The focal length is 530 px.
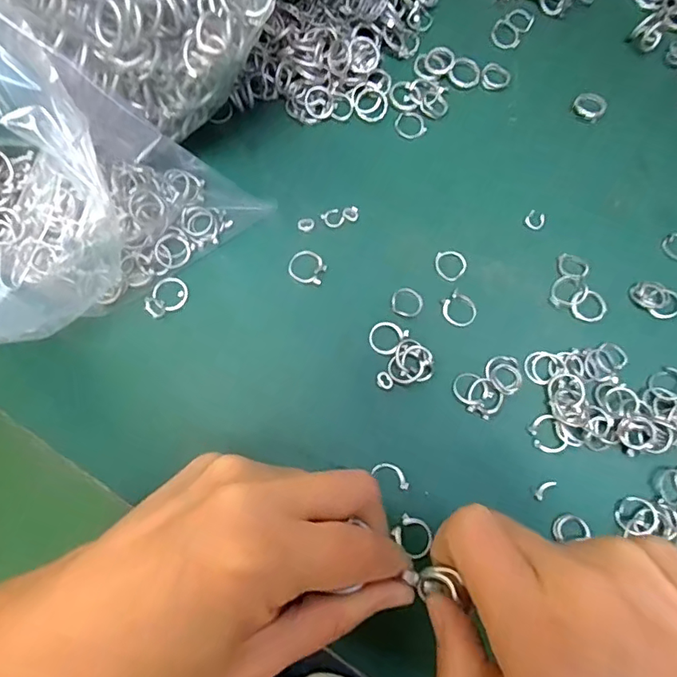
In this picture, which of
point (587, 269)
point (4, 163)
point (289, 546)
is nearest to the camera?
point (289, 546)

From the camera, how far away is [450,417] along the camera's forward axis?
0.33m

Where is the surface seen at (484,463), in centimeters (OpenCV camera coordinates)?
(8.9, 7.6, 32.1)

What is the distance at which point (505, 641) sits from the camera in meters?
0.14

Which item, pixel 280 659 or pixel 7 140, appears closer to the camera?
pixel 280 659

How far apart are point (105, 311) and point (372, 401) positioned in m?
0.18

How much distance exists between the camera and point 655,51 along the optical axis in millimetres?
405

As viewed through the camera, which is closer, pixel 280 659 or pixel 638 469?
pixel 280 659

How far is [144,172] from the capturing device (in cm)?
34.9

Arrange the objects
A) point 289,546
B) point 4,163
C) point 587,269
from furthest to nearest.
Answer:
point 587,269 → point 4,163 → point 289,546

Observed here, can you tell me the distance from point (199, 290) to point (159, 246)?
0.124 ft

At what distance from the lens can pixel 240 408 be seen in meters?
0.34

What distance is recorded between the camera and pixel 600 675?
0.432 ft

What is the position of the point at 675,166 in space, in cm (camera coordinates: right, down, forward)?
(24.2, -12.4, 37.9)

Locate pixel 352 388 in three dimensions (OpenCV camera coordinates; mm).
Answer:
(9, 32, 336)

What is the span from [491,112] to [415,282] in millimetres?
149

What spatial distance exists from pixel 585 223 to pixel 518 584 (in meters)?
0.29

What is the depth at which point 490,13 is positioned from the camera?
41.0 centimetres

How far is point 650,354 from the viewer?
342 mm

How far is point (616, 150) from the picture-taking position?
1.252ft

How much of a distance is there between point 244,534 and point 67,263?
256 millimetres

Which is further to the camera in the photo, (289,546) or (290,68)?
(290,68)

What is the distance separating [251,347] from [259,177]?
12.2 cm
